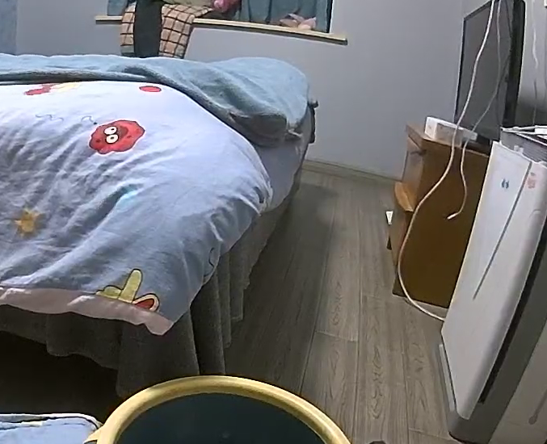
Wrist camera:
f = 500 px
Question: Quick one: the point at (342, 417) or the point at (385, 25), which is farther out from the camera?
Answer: point at (385, 25)

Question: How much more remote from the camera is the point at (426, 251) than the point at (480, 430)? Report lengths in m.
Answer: 0.59

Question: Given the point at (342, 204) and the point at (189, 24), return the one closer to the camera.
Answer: point at (342, 204)

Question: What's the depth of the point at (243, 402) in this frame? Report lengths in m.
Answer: 0.55

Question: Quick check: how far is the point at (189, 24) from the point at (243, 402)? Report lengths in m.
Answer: 2.98

